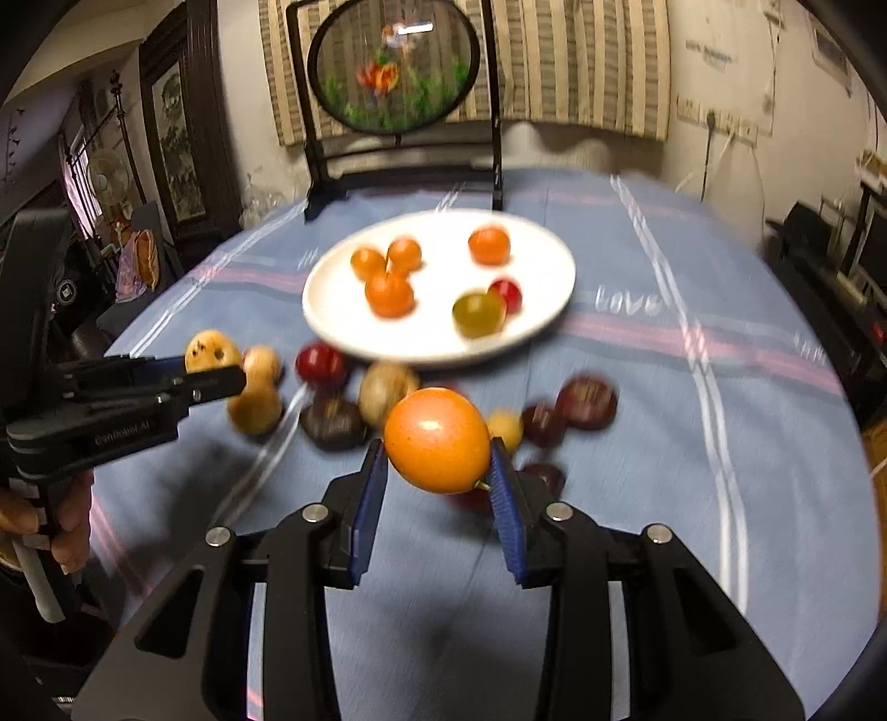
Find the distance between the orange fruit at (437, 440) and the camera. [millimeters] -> 104 millimeters.
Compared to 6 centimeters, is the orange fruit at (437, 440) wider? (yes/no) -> No.
